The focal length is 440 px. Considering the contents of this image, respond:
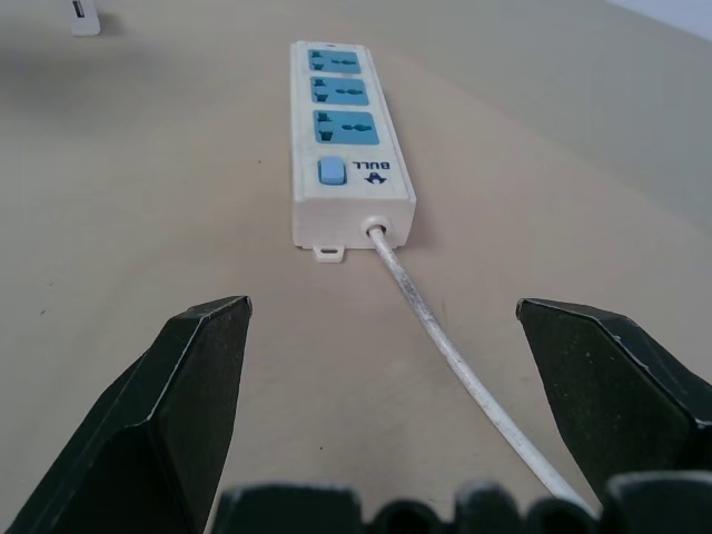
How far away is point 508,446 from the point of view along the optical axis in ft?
0.560

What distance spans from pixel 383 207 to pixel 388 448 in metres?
0.105

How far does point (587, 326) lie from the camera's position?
0.249 ft

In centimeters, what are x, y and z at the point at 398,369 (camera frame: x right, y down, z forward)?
(2.0, 4.4, 18.7)

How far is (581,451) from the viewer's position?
0.080 metres

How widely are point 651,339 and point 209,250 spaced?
0.193m

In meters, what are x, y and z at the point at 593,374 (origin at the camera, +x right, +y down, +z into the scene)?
(0.042, 0.019, 0.075)

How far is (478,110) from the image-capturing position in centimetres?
35.0

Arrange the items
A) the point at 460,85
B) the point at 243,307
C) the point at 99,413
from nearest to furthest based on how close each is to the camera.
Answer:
1. the point at 99,413
2. the point at 243,307
3. the point at 460,85

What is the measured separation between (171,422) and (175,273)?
16.0 cm

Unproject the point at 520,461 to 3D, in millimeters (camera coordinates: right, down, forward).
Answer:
(65, 75, 167)

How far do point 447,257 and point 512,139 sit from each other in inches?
5.69

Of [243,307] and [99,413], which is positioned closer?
[99,413]

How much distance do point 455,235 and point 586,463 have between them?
7.15 inches

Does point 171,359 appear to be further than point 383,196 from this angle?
No

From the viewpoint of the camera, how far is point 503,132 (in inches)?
13.08

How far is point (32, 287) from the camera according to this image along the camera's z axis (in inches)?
7.64

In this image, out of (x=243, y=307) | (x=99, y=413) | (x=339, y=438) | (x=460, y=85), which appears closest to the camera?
(x=99, y=413)

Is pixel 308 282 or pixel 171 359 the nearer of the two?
pixel 171 359

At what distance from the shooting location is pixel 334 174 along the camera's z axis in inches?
7.98

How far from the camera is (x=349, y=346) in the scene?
0.192 meters

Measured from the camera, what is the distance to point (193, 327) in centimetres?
7.3
